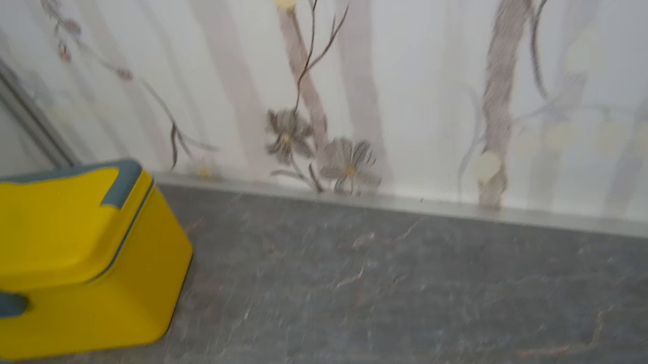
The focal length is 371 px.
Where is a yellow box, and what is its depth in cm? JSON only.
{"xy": [46, 258], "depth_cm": 35.3}
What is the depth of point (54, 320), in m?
0.383
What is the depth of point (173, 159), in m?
0.639
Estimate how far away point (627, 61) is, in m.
0.378
